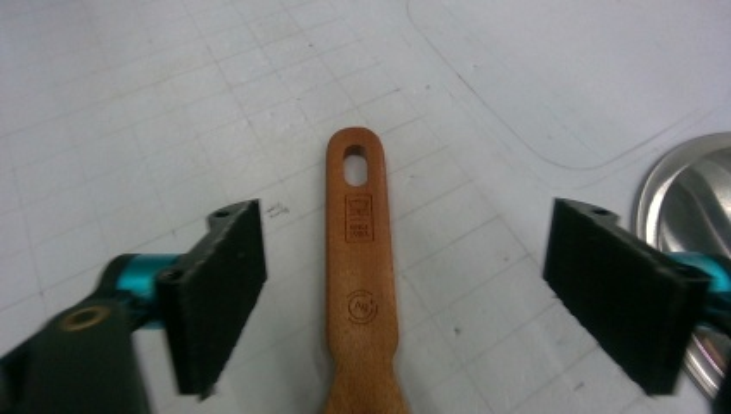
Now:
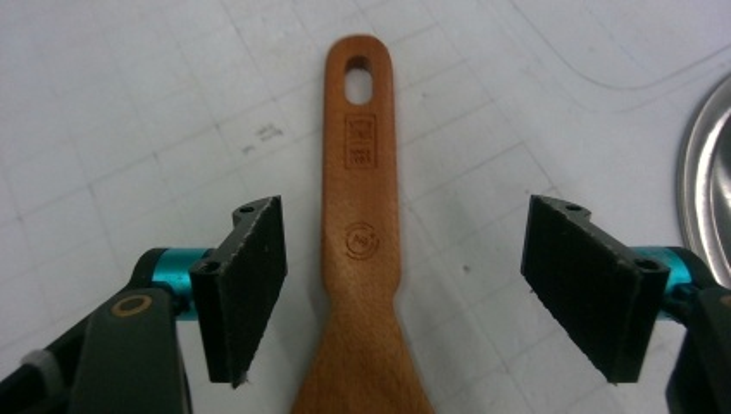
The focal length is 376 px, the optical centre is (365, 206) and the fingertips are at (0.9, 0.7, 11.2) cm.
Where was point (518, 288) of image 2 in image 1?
[505, 348]
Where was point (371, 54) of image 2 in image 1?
[366, 142]
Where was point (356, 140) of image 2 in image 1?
[354, 217]
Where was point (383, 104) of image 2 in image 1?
[377, 185]
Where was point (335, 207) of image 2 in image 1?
[338, 277]
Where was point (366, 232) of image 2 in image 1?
[366, 299]
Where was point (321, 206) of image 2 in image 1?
[325, 275]
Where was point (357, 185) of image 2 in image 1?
[357, 256]
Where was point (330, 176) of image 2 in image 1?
[332, 249]
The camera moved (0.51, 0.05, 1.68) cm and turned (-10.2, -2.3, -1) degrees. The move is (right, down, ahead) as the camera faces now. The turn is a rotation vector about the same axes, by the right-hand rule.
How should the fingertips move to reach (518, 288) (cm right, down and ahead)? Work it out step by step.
In image 1: (505, 348)
Lens distortion: small
Without the rotation = (505, 348) rotated by (10.2, 2.3, 1) degrees = (513, 280)
Shift in y = 280 - 288 = -8 px, too small to triangulate
Estimated depth: about 12.1 cm
Right of the camera = (x - centre x) * depth / focal length = (518 - 365) * 12.1 / 376 = 4.9 cm
Down from the camera = (y - centre y) * depth / focal length = (288 - 206) * 12.1 / 376 = 2.6 cm
Offset = (right, down, depth) - fingertips = (4.9, 2.6, 12.1) - (0.9, 0.7, 11.2) = (4.0, 1.9, 0.9) cm
If I closed now, would that point be between the fingertips? no
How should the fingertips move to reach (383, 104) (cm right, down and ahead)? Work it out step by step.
In image 1: (377, 185)
Lens distortion: small
Without the rotation = (377, 185) rotated by (10.2, 2.3, 1) degrees = (394, 117)
Shift in y = 117 - 104 = 13 px
Pixels from centre = 117 - 206 = -89 px
Depth = (focal length * move down - pixels from centre * move ahead) / shift = (376 * 0.05 - (-89) * 1.68) / 13 = (18.8 - (-149.52)) / 13 = 168.32 / 13 = 12.9 cm
Right of the camera = (x - centre x) * depth / focal length = (383 - 365) * 12.9 / 376 = 0.6 cm
Down from the camera = (y - centre y) * depth / focal length = (104 - 206) * 12.9 / 376 = -3.5 cm
Offset = (right, down, depth) - fingertips = (0.6, -3.5, 12.9) - (0.9, 0.7, 11.2) = (-0.3, -4.2, 1.7) cm
If I closed now, would that point be between the fingertips? no
